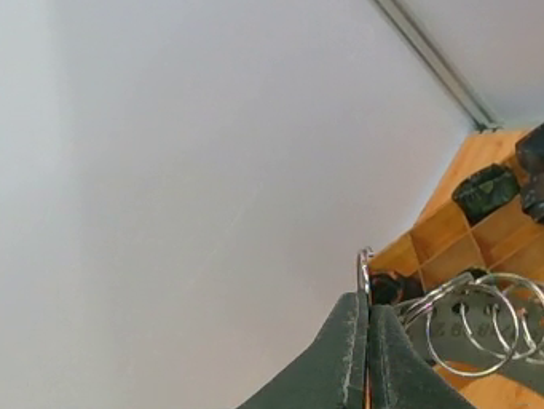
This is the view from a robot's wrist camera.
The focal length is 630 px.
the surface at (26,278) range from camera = 74.6 centimeters
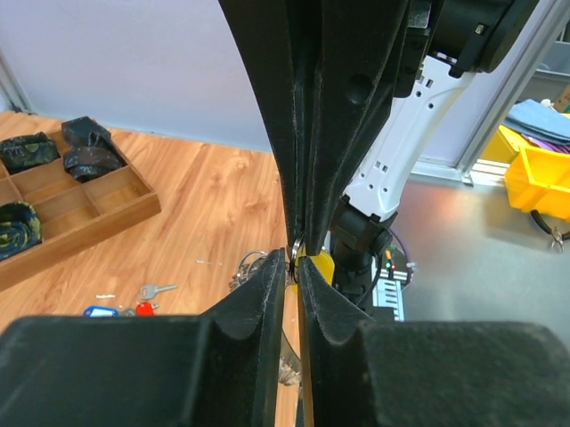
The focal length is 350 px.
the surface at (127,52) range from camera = 68.3 centimeters
